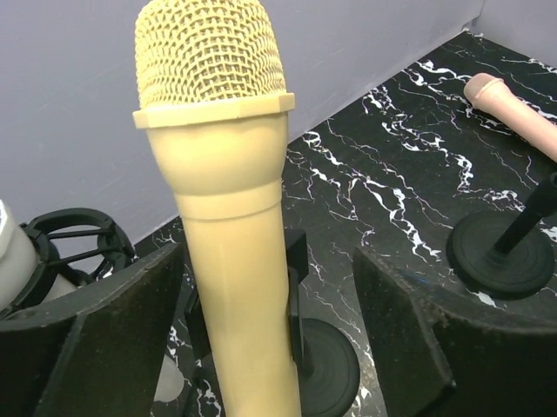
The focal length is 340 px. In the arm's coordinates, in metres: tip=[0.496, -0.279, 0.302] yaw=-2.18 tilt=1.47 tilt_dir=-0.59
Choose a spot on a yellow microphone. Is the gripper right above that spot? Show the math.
Yellow microphone: at (215, 102)
Going straight down, the gripper lands at: (267, 252)
Error right in the image ≈ -0.002 m
Error up in the image ≈ 0.007 m
Image right, in the arm's axes = (cos(yaw), sin(yaw)) = (cos(-2.18), sin(-2.18)) = (-0.572, -0.820)
Image up, in the arm's axes = (-sin(yaw), cos(yaw)) = (0.820, -0.572)
Move = error right × image right + error up × image up = -0.002 × (-0.572, -0.820) + 0.007 × (0.820, -0.572) = (0.007, -0.002) m
Target = tip + move = (0.496, -0.279) + (0.007, -0.002) = (0.503, -0.281) m
Distance to move = √(0.007² + (-0.002)²) = 0.007 m
Lined up (within 0.02 m)? 0.007 < 0.02, so yes
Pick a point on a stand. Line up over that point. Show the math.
Stand: at (503, 261)
Going straight down, the gripper lands at: (267, 252)
Error right in the image ≈ 0.224 m
Error up in the image ≈ 0.102 m (measured in the arm's xy plane; from this camera angle, the point appears below the landing spot)
Image right, in the arm's axes = (cos(yaw), sin(yaw)) = (cos(-2.18), sin(-2.18)) = (-0.572, -0.820)
Image up, in the arm's axes = (-sin(yaw), cos(yaw)) = (0.820, -0.572)
Move = error right × image right + error up × image up = 0.224 × (-0.572, -0.820) + 0.102 × (0.820, -0.572) = (-0.044, -0.242) m
Target = tip + move = (0.496, -0.279) + (-0.044, -0.242) = (0.452, -0.521) m
Distance to move = √((-0.044)² + (-0.242)²) = 0.246 m
Already lined up (within 0.02 m)? 0.246 ≥ 0.02, so no
